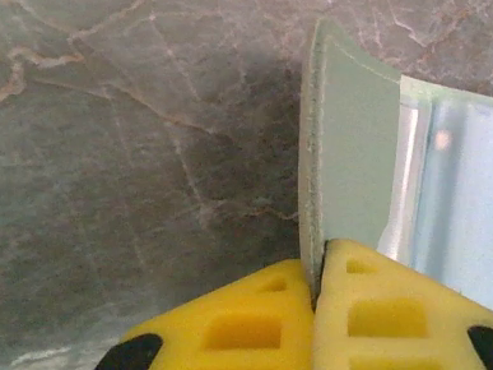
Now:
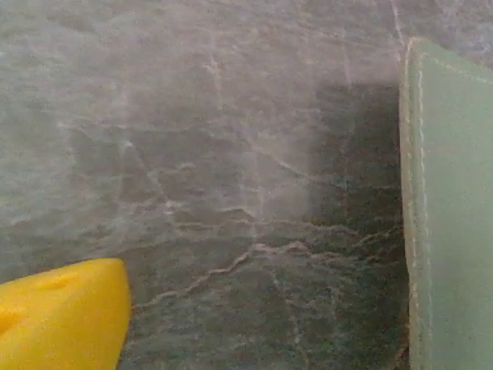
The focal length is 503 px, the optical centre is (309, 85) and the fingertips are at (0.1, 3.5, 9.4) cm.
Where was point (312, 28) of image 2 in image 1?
[87, 216]
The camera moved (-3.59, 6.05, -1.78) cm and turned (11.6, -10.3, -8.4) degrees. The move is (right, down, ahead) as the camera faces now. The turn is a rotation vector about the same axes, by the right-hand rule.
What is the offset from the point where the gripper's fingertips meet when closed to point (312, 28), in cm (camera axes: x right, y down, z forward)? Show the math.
In image 1: (87, 216)
Lens distortion: small
Without the rotation = (87, 216) rotated by (-11.6, 10.3, 8.4) degrees = (153, 291)
Disparity in y = 291 - 28 = 263 px
Pixels from centre = 291 - 85 = 206 px
Depth = (focal length * move down - pixels from centre * move ahead) / disparity = (503 * 6.05 - 206 * (-1.78)) / 263 = (3043.15 - (-366.68)) / 263 = 3409.83 / 263 = 13.0 cm
Right of the camera = (x - centre x) * depth / focal length = (312 - 309) * 13.0 / 503 = 0.1 cm
Down from the camera = (y - centre y) * depth / focal length = (28 - 85) * 13.0 / 503 = -1.5 cm
From the fingertips = (right, down, depth) - fingertips = (0.1, -1.5, 13.0) - (0.1, 3.5, 9.4) = (0.0, -5.0, 3.6) cm
Is that point where the fingertips would close? no
